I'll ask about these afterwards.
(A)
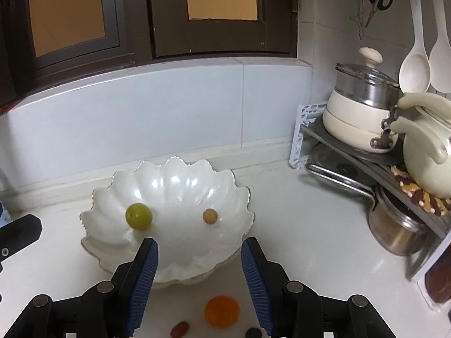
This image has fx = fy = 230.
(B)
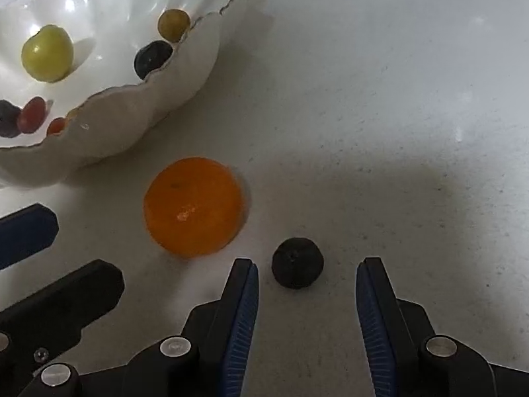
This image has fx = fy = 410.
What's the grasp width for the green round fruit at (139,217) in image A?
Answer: about 49 mm
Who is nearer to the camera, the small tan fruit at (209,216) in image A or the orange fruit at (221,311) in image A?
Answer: the orange fruit
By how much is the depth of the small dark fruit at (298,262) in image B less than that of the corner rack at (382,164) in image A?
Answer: 152 mm
